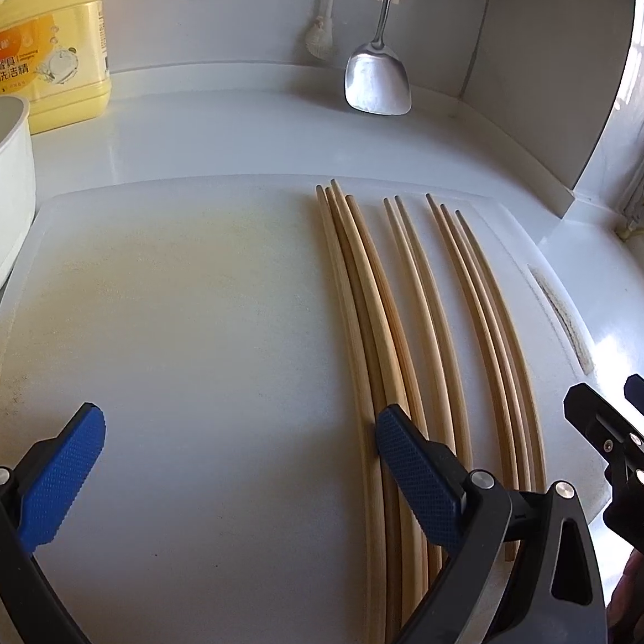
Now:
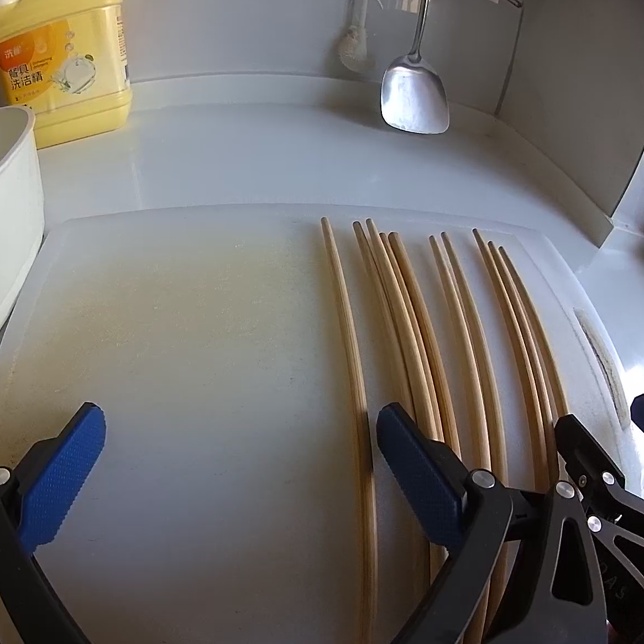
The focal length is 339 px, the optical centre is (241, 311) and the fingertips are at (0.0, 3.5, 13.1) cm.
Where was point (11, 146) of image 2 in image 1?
[8, 130]
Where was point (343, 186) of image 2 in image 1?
[308, 160]
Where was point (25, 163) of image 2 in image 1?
[21, 146]
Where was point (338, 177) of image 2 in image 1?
[303, 153]
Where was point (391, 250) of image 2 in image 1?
[349, 211]
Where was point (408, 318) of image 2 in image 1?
[368, 274]
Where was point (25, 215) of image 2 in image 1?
[20, 192]
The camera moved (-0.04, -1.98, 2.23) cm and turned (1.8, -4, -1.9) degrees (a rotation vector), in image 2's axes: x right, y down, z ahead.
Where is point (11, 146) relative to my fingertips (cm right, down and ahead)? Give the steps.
In image 1: (8, 130)
Lens distortion: too large to triangulate
Depth by eye ≈ 20.4 cm
Right of the camera ≈ -18.7 cm
Down from the camera ≈ -13.5 cm
Offset = (right, down, depth) − fingertips = (-18.7, -13.5, 20.4) − (0.0, 3.5, 13.1) = (-18.7, -17.0, 7.3) cm
Between the fingers? no
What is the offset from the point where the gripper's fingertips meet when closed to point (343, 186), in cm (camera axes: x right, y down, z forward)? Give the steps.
In image 1: (308, 160)
Lens distortion: too large to triangulate
Depth by eye ≈ 23.1 cm
Right of the camera ≈ 7.6 cm
Down from the camera ≈ -9.3 cm
Offset = (right, down, depth) − fingertips = (7.6, -9.3, 23.1) − (0.0, 3.5, 13.1) = (7.6, -12.8, 10.0) cm
Between the fingers? no
